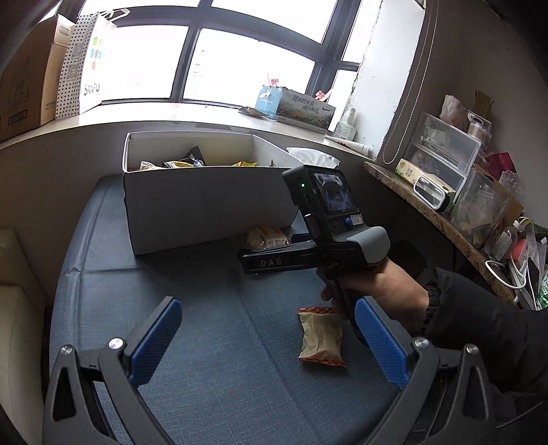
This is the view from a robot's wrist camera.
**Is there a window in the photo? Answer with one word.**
Yes

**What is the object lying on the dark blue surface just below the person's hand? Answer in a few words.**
A small tan packet

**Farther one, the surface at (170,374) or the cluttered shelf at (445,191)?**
the cluttered shelf at (445,191)

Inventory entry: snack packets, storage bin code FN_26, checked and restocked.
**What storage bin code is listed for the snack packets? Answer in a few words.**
FN_26

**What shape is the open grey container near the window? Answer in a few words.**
Rectangular

